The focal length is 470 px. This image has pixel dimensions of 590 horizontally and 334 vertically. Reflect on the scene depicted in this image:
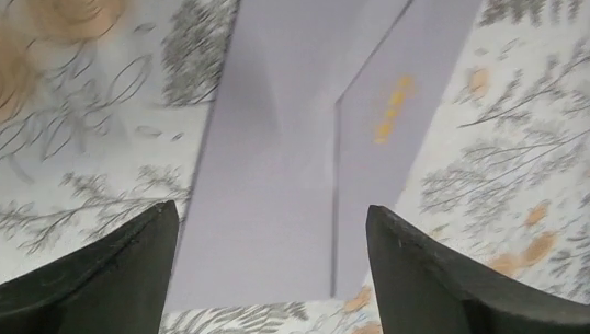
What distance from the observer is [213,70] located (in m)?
0.17

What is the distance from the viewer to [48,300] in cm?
7.2

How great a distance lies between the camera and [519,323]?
58 mm

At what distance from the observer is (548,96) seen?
0.26 meters

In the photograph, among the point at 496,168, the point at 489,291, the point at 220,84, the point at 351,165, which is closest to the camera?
the point at 489,291

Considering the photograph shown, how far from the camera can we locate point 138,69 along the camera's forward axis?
15.7cm

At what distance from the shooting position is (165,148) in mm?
175

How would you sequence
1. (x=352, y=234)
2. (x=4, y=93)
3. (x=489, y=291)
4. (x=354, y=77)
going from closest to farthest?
(x=489, y=291) → (x=4, y=93) → (x=354, y=77) → (x=352, y=234)

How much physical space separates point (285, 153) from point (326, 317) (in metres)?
0.12

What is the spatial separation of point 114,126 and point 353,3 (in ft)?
0.33

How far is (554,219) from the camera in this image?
33.2 cm

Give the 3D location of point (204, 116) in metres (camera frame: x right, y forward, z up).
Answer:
(-0.034, 0.176, 0.019)

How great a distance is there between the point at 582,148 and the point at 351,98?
190 millimetres

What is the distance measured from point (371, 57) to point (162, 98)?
88 mm

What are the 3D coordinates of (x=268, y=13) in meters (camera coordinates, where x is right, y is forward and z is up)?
(-0.010, 0.168, 0.055)

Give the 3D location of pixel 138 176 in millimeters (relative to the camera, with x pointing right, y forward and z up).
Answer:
(-59, 176, -4)

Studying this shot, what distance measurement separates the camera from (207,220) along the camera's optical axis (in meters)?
0.20

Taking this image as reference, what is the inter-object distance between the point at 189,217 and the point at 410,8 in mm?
126

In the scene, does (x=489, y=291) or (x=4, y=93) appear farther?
(x=4, y=93)

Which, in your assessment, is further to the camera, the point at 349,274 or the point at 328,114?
the point at 349,274

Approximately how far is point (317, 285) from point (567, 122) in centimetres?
17.7

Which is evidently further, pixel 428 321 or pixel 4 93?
pixel 4 93

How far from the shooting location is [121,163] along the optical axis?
0.558 feet
